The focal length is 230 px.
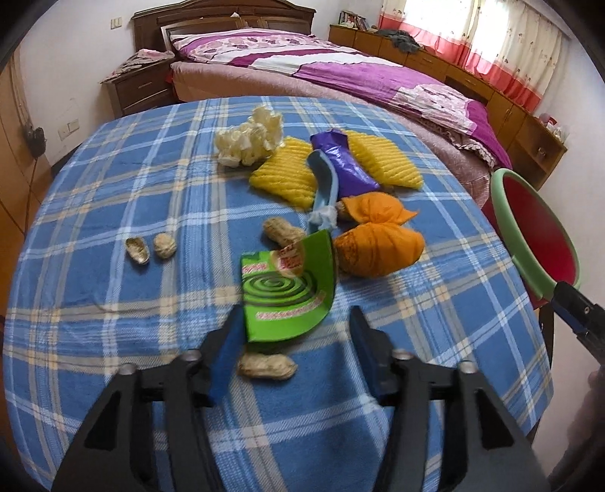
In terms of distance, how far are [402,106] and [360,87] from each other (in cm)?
17.4

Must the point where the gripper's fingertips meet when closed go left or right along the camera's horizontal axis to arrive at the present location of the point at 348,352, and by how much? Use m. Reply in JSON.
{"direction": "right", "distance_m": 0.028}

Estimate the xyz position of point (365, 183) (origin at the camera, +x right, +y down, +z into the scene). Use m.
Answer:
(0.054, -0.056, 0.182)

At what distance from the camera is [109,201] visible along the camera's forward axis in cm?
16.6

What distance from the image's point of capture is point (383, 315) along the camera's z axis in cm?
14.1

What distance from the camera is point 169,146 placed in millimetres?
222

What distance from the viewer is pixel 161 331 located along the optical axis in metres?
0.12

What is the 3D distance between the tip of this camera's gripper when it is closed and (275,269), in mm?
31

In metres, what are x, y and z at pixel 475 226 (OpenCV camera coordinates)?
(0.202, -0.027, 0.210)

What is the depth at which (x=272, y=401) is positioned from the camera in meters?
0.10

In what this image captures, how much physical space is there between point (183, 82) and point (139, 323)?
1552 millimetres

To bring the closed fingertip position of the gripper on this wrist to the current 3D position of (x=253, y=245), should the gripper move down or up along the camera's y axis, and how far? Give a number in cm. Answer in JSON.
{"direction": "up", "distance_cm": 3.8}

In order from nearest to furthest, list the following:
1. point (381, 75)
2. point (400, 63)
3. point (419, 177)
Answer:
point (419, 177), point (381, 75), point (400, 63)

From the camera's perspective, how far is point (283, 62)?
81.2 cm

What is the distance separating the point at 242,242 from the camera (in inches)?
6.27

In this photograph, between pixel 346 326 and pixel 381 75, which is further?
pixel 381 75

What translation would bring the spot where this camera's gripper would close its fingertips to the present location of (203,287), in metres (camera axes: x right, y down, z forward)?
(-0.060, -0.011, 0.005)

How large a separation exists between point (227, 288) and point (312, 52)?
169.6 cm

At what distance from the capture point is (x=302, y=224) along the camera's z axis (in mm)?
176

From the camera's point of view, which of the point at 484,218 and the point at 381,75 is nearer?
the point at 484,218

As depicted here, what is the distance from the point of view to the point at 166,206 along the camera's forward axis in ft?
0.56

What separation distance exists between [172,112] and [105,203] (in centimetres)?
20.8

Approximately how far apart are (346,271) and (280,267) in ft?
0.14

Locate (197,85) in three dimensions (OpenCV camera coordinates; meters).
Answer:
(-0.584, -0.942, 0.989)

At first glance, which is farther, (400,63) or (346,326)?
(400,63)

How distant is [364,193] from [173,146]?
8.57 inches

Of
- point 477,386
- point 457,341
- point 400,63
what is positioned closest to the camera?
point 477,386
